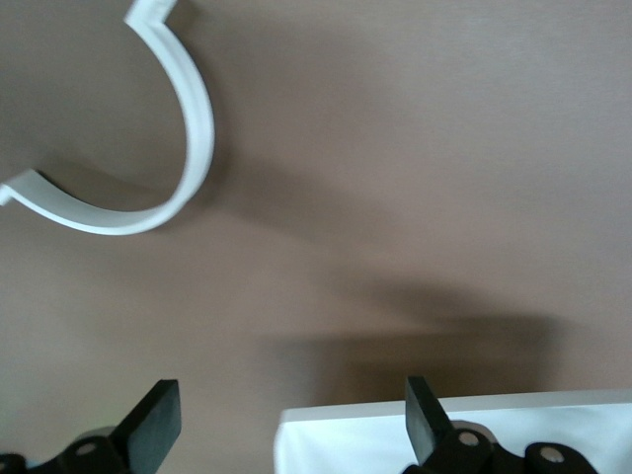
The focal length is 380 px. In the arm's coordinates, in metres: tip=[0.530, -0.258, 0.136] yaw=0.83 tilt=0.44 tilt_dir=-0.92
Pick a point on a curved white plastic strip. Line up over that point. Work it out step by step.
Curved white plastic strip: at (189, 128)
Spot straight below the gripper: (319, 230)
Gap right in the picture ~ -0.077 m
Gap up in the picture ~ 0.080 m
Picture right, in the arm's axes = (cos(yaw), sin(yaw)) = (cos(0.83), sin(0.83)) = (0.675, 0.738)
Picture up, in the arm's axes = (-sin(yaw), cos(yaw)) = (-0.738, 0.675)
Move = gap right * picture right + gap up * picture up = -0.077 * (0.675, 0.738) + 0.080 * (-0.738, 0.675) = (-0.111, -0.003) m
Target = tip + move = (0.530, -0.258) + (-0.111, -0.003) = (0.419, -0.261) m
Distance to move = sqrt((-0.111)**2 + (-0.003)**2) = 0.111 m
Already lined up (within 0.02 m)? 0.111 >= 0.02, so no
